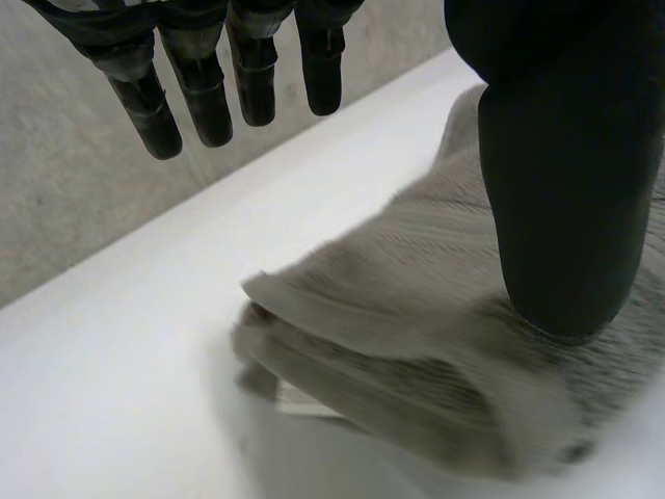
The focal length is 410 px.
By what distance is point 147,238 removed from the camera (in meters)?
0.57

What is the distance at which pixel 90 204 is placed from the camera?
59.5cm

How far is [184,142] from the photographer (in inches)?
25.34

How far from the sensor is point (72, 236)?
592 millimetres

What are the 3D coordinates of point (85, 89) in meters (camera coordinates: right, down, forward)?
(-0.342, -0.225, 0.557)

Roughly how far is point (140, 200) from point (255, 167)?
18.3 cm

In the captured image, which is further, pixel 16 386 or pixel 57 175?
pixel 57 175

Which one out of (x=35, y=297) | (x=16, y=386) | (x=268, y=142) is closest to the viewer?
(x=16, y=386)

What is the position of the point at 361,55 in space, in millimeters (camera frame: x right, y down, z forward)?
(53, -377, 775)

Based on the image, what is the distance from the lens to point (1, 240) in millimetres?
548

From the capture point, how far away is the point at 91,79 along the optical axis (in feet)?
1.83

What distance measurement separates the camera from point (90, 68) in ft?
1.82

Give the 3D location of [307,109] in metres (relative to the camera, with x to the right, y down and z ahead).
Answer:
(-0.048, -0.261, 0.740)

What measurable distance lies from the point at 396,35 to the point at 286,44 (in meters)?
0.25

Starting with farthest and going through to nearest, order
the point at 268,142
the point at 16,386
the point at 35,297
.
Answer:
the point at 268,142 → the point at 35,297 → the point at 16,386

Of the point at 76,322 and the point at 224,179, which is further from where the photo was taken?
the point at 224,179

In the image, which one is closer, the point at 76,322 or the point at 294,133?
the point at 76,322

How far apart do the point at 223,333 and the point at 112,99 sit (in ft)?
1.46

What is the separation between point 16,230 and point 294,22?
0.53 metres

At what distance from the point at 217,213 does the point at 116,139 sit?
20.5 centimetres

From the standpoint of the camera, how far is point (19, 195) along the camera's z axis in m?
0.55

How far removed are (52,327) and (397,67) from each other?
2.430 feet

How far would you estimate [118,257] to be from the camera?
0.55 metres
